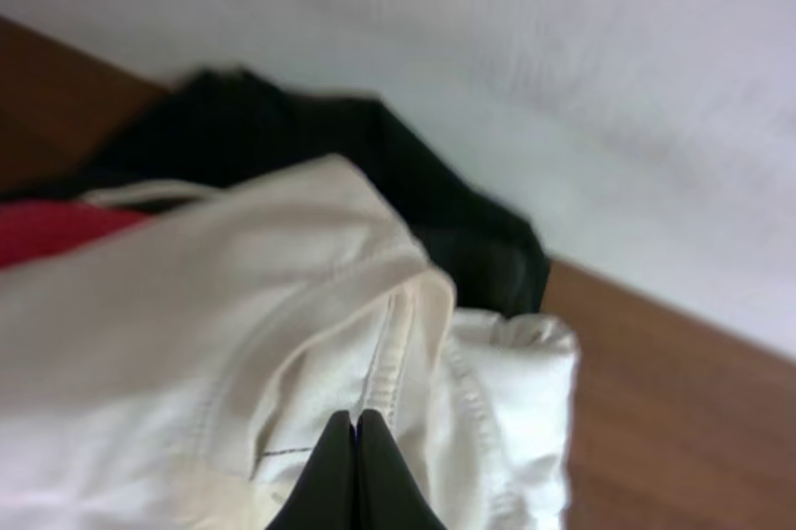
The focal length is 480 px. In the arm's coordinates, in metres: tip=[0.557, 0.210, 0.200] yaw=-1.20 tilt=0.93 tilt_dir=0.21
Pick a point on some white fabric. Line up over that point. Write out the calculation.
White fabric: at (131, 370)
Going straight down, the gripper lands at: (282, 478)
Error right in the image: about -0.062 m
Error up in the image: about 0.026 m
Image right, in the arm's axes = (cos(yaw), sin(yaw)) = (cos(-1.20), sin(-1.20)) = (0.362, -0.932)
Image up, in the arm's axes = (-sin(yaw), cos(yaw)) = (0.932, 0.362)
Move = error right * image right + error up * image up = -0.062 * (0.362, -0.932) + 0.026 * (0.932, 0.362) = (0.002, 0.067) m
Target = tip + move = (0.557, 0.210) + (0.002, 0.067) = (0.559, 0.277) m
Length of the move = sqrt(0.002^2 + 0.067^2) = 0.067 m
Lined up before the move (within 0.02 m)? 0.067 >= 0.02, so no
